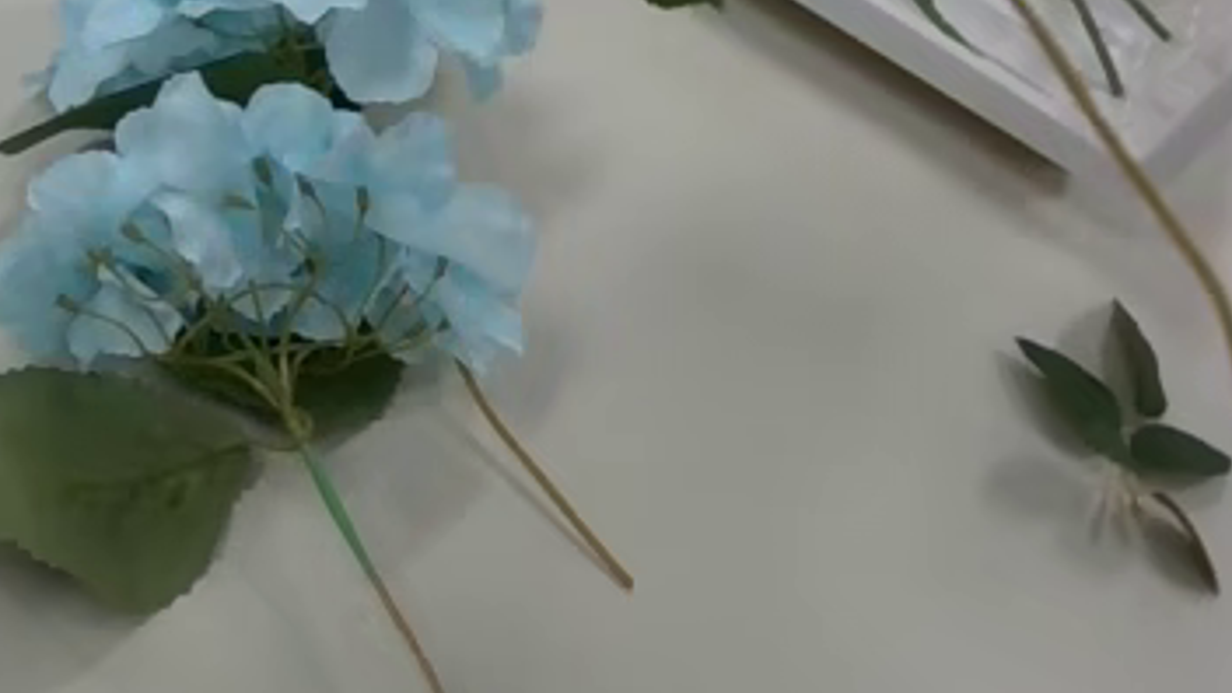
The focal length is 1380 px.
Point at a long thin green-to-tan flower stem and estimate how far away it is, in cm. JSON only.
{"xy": [327, 495], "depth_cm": 44.4}
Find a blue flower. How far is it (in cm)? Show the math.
Pixel: (292, 215)
Edge pixels: (30, 216), (531, 225)
Size in pixels = √((531 − 30)² + (225 − 216)²) = 501 px
True size ≈ 15.5 cm
Depth = focal length × true size ÷ size in pixels = 1380 × 15.5 ÷ 501 = 42.7 cm
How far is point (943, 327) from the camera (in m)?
0.594
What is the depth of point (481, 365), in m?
0.458
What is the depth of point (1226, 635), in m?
0.538
